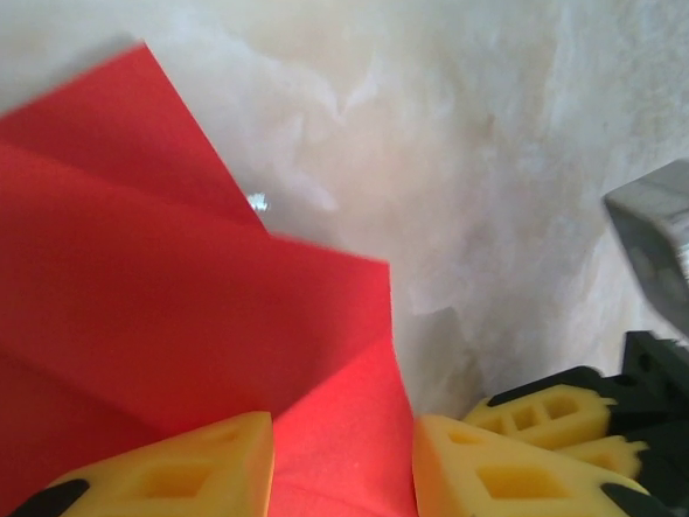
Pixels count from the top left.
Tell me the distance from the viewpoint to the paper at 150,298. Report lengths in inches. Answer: Roughly 3.4 inches
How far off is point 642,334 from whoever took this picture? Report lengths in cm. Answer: Roughly 14.0 centimeters
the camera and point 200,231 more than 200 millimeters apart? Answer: Nope
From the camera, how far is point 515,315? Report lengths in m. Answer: Roughly 0.186 meters
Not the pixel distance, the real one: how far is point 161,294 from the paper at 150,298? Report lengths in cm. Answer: Roughly 0.2 centimeters
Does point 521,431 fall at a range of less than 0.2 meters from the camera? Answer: Yep
